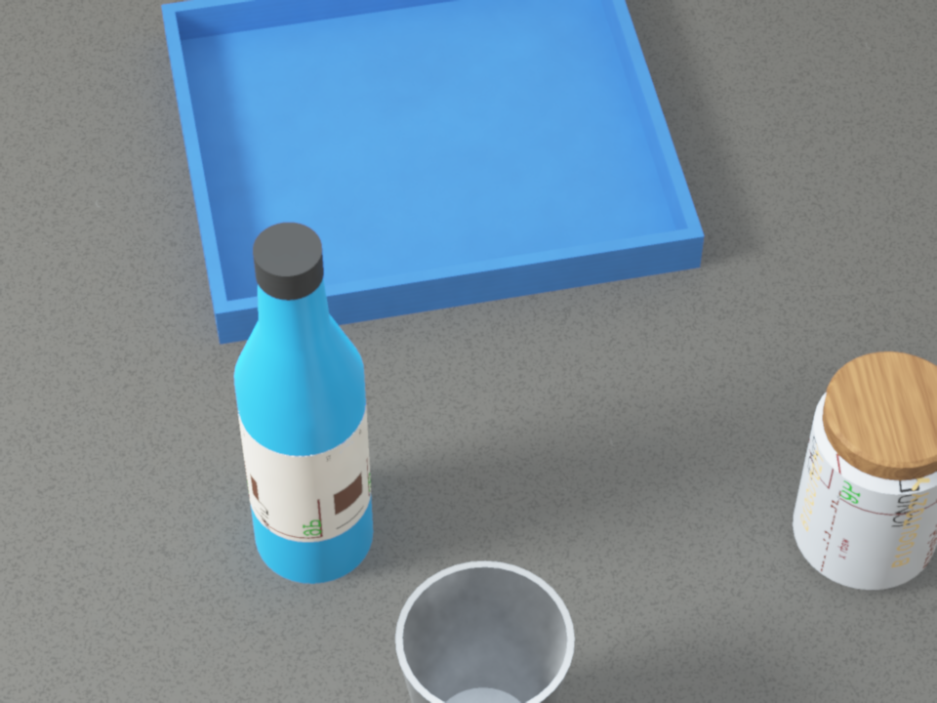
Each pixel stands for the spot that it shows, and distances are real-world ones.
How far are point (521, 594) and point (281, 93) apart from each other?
16.29 inches

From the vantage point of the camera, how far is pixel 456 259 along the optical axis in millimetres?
1306

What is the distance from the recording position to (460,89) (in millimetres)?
1381

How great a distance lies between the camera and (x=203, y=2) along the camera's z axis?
4.553 feet

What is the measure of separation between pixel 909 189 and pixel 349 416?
0.413 m

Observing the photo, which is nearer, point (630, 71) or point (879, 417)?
point (879, 417)

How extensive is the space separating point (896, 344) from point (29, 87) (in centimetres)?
52.2

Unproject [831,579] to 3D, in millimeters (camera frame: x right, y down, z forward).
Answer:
(181, 114, 1182)

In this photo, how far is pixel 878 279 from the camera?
4.272 ft

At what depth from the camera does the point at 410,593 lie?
118.4 cm

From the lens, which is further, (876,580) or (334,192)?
(334,192)

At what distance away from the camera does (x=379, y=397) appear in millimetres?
1254

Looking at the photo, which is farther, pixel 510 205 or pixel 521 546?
pixel 510 205

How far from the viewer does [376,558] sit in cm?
119.6

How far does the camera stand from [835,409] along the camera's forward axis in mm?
1112

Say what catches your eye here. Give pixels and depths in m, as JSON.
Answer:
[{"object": "jar", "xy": [872, 474], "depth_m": 1.104}]

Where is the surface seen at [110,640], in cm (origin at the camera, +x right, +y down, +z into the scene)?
(-17.7, 14.2, 116.8)

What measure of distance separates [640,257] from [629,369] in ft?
0.215
